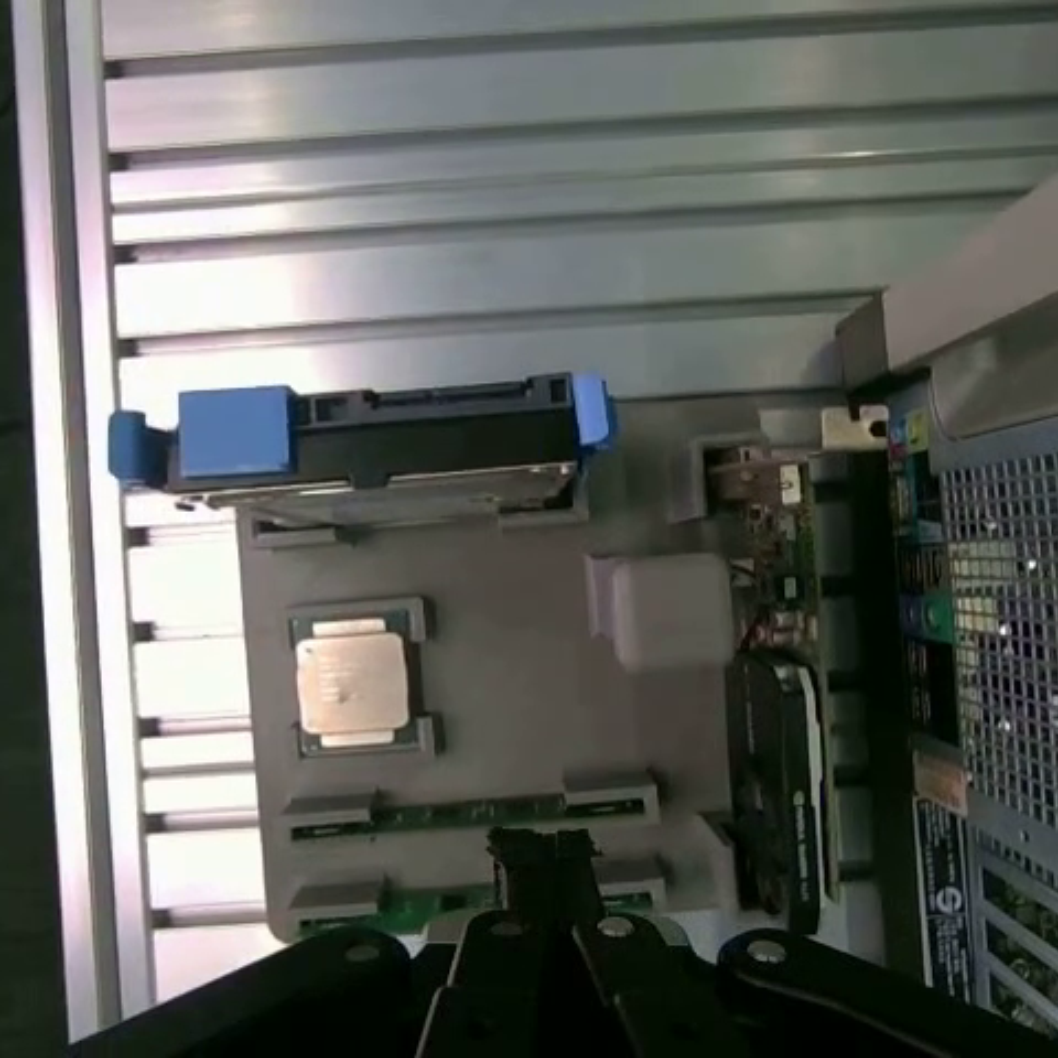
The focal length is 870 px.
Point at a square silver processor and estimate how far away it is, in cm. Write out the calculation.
Pixel: (353, 673)
Endpoints: (348, 622), (357, 745)
Span in pixels = sqrt((357 - 348)^2 + (745 - 622)^2) = 123 px
Actual span: about 4.8 cm
Depth = focal length * actual span / span in pixels = 870 * 4.8 / 123 = 34.0 cm
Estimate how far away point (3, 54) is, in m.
1.26
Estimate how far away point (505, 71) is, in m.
0.37
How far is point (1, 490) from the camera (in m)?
1.23
